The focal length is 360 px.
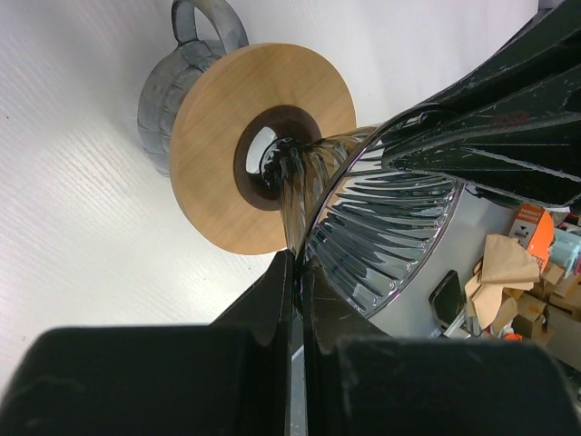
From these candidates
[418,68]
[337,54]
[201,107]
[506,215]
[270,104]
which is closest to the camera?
[201,107]

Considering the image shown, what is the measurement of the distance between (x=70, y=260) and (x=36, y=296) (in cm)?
3.3

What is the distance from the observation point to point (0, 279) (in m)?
0.229

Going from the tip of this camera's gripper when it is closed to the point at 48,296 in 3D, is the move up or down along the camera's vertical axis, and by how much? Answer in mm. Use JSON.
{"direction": "down", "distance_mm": 37}

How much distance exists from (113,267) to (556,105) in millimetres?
286

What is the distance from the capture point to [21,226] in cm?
22.4

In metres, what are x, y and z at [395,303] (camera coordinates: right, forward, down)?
(0.169, 0.596, 0.143)

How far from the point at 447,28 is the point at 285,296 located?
1.425ft

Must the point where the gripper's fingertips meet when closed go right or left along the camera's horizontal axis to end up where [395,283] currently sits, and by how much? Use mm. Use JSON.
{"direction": "right", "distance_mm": 52}

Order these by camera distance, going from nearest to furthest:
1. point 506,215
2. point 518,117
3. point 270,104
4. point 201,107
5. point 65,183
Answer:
point 518,117
point 201,107
point 270,104
point 65,183
point 506,215

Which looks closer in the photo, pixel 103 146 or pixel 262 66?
pixel 262 66

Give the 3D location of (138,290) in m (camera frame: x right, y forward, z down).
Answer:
(-0.131, 0.294, 0.060)

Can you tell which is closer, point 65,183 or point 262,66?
point 262,66

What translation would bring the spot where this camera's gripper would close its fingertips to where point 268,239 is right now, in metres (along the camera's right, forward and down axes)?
(-0.017, 0.066, -0.007)

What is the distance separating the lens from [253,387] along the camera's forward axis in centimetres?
4.5

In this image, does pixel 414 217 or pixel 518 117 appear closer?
pixel 518 117

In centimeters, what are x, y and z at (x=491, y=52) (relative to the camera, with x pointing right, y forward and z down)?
(27.5, 49.0, -23.3)

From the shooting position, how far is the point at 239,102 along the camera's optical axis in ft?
0.554

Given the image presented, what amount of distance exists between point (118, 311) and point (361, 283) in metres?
0.213

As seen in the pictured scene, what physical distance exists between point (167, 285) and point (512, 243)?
2.316 ft

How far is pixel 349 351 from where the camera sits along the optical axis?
0.033 meters

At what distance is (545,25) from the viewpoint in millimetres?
120

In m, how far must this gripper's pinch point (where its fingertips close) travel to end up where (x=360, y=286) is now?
0.050

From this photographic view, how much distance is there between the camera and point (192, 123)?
0.159m

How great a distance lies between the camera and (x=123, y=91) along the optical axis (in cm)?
23.0

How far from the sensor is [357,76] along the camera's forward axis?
35.2 centimetres

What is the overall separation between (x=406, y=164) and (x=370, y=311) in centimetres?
7.5
